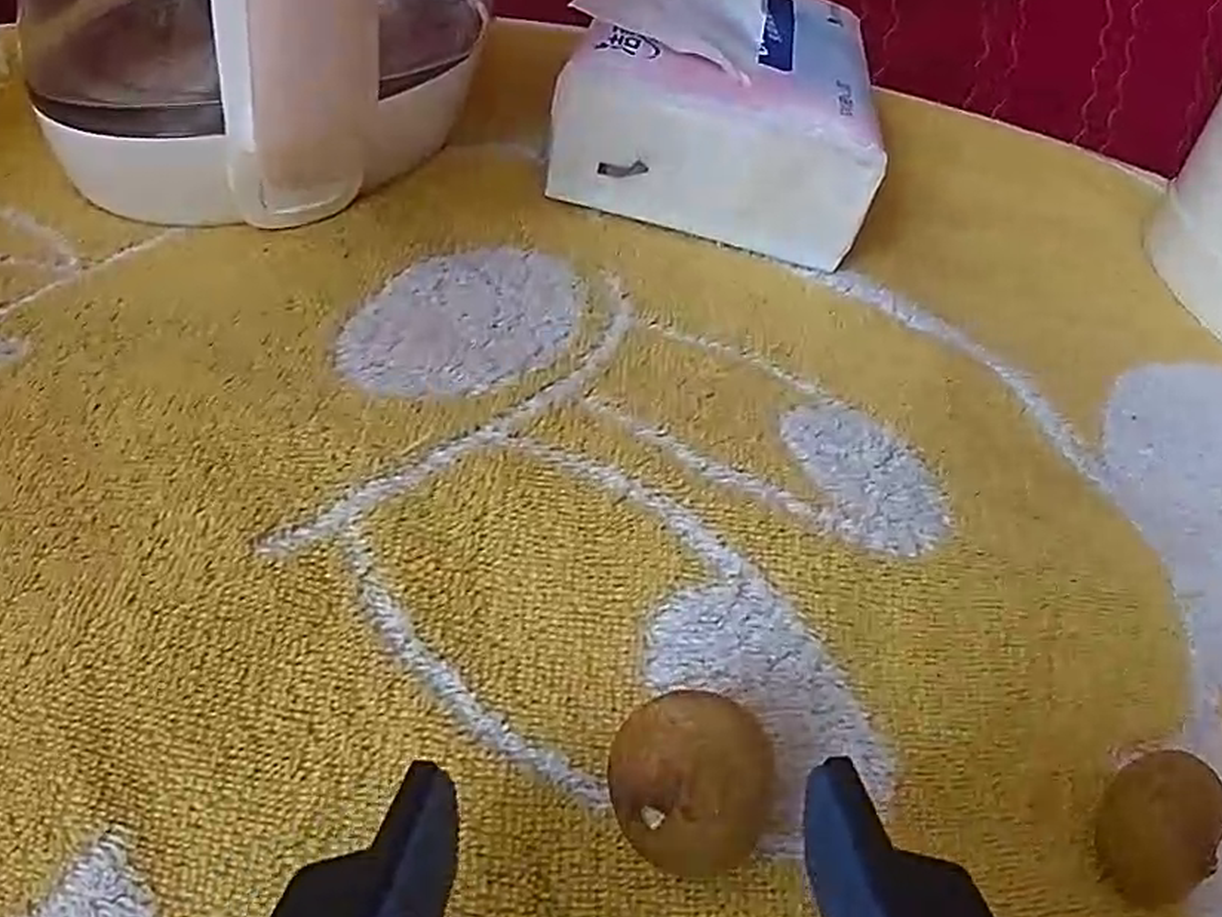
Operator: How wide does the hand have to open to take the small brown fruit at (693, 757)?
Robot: Around 2.4 cm, I'd say.
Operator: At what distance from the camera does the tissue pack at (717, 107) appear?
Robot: 22.2 cm from the camera.
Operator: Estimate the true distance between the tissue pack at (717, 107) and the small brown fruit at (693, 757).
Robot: ~17.4 cm
